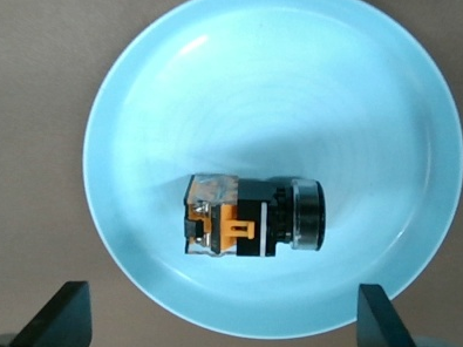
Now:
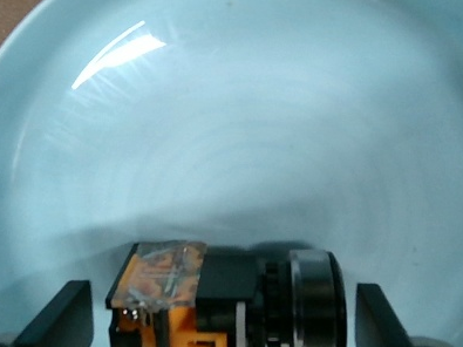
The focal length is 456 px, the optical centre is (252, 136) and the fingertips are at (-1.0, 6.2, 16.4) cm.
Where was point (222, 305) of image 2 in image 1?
[253, 204]
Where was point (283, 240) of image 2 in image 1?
[286, 175]
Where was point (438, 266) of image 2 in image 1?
[385, 195]
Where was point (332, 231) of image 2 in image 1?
[318, 169]
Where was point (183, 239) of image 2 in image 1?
[223, 173]
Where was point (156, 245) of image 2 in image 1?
[206, 176]
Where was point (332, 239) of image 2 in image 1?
[318, 175]
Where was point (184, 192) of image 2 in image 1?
[225, 142]
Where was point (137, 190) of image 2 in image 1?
[195, 139]
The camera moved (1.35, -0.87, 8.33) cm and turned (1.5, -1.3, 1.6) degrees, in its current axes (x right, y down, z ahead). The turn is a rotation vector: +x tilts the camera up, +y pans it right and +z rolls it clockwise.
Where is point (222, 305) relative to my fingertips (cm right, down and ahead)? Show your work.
In image 1: (253, 204)
Lens distortion: small
Without the rotation = (253, 204) rotated by (-1.5, 1.3, -1.6) degrees = (265, 216)
Disparity in y = 216 - 305 = -89 px
Pixels from centre = 216 - 136 = 80 px
Depth = (focal length * move down - pixels from centre * move ahead) / disparity = (456 * (-0.87) - 80 * 8.33) / (-89) = (-396.72 - 666.4) / (-89) = -1063.12 / (-89) = 11.9 cm
Right of the camera = (x - centre x) * depth / focal length = (222 - 252) * 11.9 / 456 = -0.8 cm
Down from the camera = (y - centre y) * depth / focal length = (305 - 136) * 11.9 / 456 = 4.4 cm
Offset = (right, down, depth) - fingertips = (-0.8, 4.4, 11.9) - (-1.0, 6.2, 16.4) = (0.2, -1.8, -4.5) cm
Between the fingers? no
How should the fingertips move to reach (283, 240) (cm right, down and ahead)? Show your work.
In image 1: (286, 175)
Lens distortion: small
Without the rotation = (286, 175) rotated by (-1.5, 1.3, -1.6) degrees = (298, 186)
Disparity in y = 186 - 240 = -54 px
Pixels from centre = 186 - 136 = 50 px
Depth = (focal length * move down - pixels from centre * move ahead) / disparity = (456 * (-0.87) - 50 * 8.33) / (-54) = (-396.72 - 416.5) / (-54) = -813.22 / (-54) = 15.1 cm
Right of the camera = (x - centre x) * depth / focal length = (283 - 252) * 15.1 / 456 = 1.0 cm
Down from the camera = (y - centre y) * depth / focal length = (240 - 136) * 15.1 / 456 = 3.4 cm
Offset = (right, down, depth) - fingertips = (1.0, 3.4, 15.1) - (-1.0, 6.2, 16.4) = (2.0, -2.8, -1.3) cm
Between the fingers? no
